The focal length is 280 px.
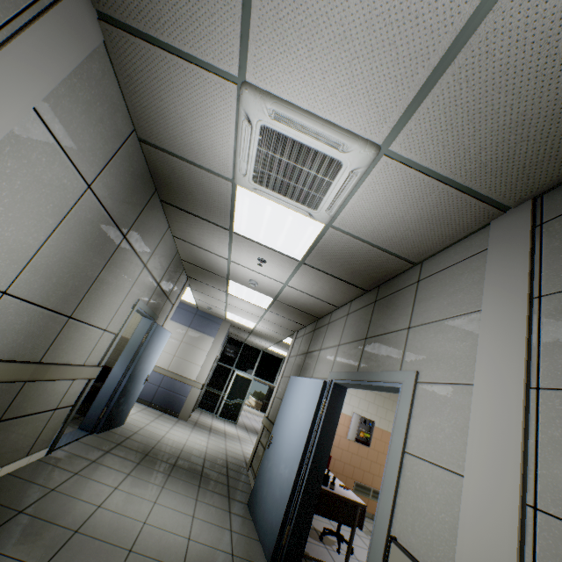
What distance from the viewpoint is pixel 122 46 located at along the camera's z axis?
1863 mm

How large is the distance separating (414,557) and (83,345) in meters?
3.62

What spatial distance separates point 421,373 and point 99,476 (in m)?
4.01

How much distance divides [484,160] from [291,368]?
5.47 metres

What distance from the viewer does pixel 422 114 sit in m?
1.57

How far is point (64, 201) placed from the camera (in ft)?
7.04

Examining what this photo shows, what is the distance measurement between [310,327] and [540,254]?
4.79 meters

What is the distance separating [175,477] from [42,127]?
15.7 feet

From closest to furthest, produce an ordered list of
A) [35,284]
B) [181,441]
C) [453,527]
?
[453,527]
[35,284]
[181,441]

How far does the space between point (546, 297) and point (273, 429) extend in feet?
14.1

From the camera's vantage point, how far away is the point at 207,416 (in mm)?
10977

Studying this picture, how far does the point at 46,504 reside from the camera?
2648 millimetres

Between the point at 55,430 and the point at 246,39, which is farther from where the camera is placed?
the point at 55,430

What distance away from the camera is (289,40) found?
148 centimetres

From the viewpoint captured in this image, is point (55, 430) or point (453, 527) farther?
point (55, 430)

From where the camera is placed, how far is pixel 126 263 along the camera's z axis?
3473mm

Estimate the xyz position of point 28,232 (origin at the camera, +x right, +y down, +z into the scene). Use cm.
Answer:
(-176, -34, 195)

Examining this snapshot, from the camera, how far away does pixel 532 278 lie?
5.14ft

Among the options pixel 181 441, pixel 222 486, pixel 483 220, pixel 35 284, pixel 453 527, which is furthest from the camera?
pixel 181 441

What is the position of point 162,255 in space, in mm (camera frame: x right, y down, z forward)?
(-1898, -416, 4516)

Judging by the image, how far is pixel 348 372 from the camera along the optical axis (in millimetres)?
3312

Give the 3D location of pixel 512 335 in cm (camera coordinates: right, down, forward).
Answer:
(125, 30, 152)
